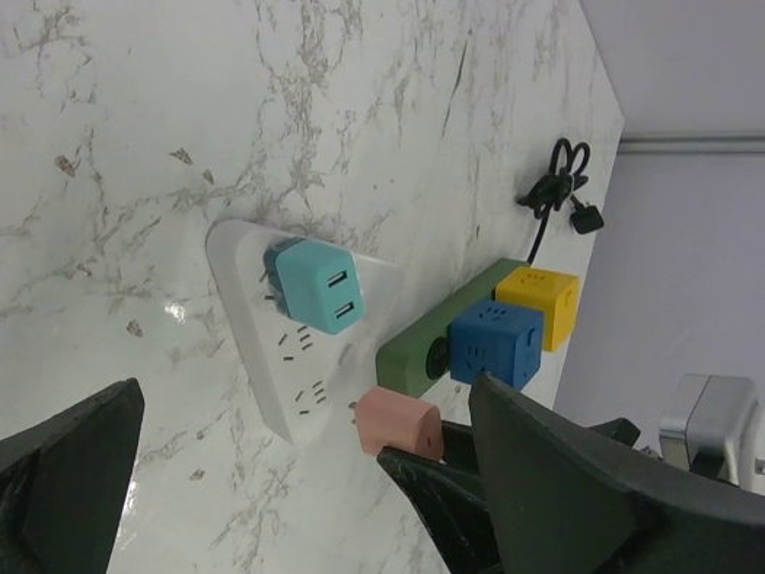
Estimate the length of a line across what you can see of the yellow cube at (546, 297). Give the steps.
True size ~ 7.4 cm
Edge pixels: (519, 268), (573, 326)
Size in the image = sqrt((573 - 519)**2 + (326 - 268)**2) = 79 px
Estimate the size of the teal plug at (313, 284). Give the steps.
True size ~ 5.0 cm
Edge pixels: (303, 238), (324, 333)
Size in the image = sqrt((324 - 303)**2 + (333 - 238)**2) = 97 px
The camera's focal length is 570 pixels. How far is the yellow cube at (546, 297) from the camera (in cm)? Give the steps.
Distance from the camera = focal length * true size / size in the image = 570 * 7.4 / 79 = 53.4 cm
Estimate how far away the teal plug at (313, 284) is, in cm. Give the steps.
Distance from the camera = focal length * true size / size in the image = 570 * 5.0 / 97 = 29.4 cm
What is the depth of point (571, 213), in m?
0.773
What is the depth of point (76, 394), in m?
0.272
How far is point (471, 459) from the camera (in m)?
0.323
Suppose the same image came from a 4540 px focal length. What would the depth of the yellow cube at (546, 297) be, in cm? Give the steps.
Distance from the camera = focal length * true size / size in the image = 4540 * 7.4 / 79 = 425.3 cm
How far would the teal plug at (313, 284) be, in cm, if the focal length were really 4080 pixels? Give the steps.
Distance from the camera = focal length * true size / size in the image = 4080 * 5.0 / 97 = 210.3 cm
